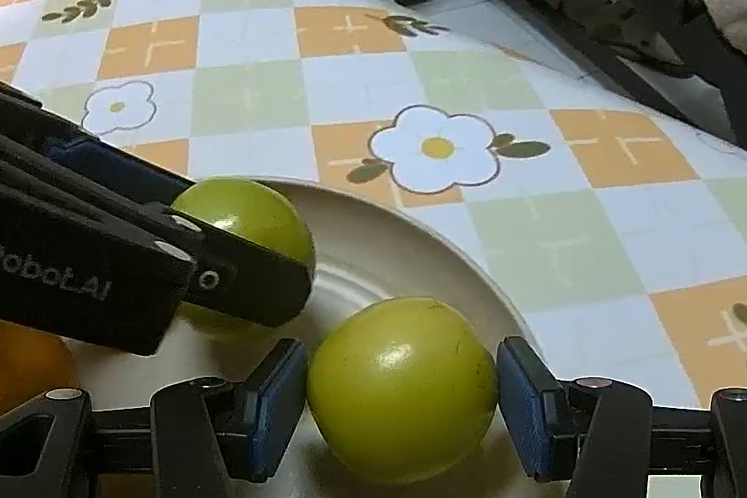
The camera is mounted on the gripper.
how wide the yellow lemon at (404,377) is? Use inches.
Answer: 1.6 in
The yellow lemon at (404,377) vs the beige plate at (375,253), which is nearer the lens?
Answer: The yellow lemon
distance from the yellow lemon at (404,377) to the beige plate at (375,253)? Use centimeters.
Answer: 8.9 cm
